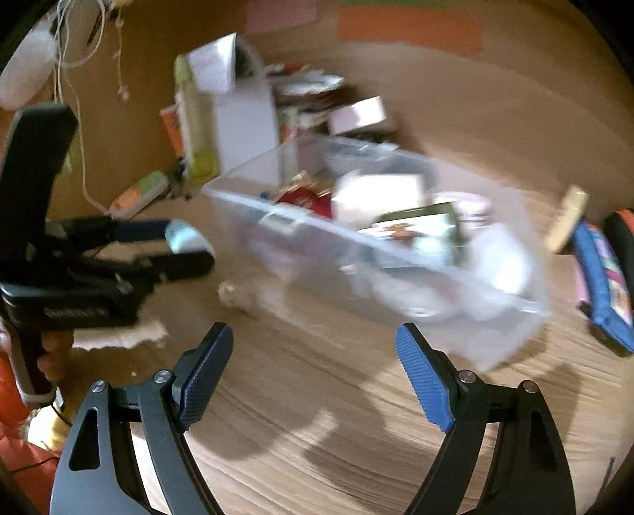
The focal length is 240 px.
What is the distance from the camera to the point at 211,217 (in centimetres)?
28.0

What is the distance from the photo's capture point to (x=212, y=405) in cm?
13.0

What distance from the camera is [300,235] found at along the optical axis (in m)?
0.156

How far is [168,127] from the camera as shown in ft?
1.062

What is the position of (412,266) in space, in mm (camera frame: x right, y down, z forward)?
(51, 1, 119)

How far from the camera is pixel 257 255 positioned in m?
0.210

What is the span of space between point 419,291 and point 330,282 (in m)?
0.066

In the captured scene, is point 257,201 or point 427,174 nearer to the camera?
point 257,201

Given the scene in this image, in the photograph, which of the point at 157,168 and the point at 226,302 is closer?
the point at 226,302

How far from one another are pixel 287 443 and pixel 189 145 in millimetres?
381

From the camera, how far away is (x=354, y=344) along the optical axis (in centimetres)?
16.3

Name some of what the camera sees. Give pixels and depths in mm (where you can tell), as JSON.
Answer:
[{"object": "blue pouch", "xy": [602, 285]}, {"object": "bin", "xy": [495, 340], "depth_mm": 115}, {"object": "small seashell", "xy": [228, 291], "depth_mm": 189}, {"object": "cream bottle", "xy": [566, 221]}, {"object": "tube", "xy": [182, 236], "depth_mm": 152}]

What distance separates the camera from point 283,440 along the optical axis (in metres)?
0.116

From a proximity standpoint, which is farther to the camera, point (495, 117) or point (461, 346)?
point (495, 117)

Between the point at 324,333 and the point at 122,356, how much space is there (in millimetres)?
172

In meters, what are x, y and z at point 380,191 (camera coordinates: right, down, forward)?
(0.052, -0.055, 0.178)

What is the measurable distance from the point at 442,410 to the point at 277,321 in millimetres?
136

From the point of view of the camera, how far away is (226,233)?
0.215 metres
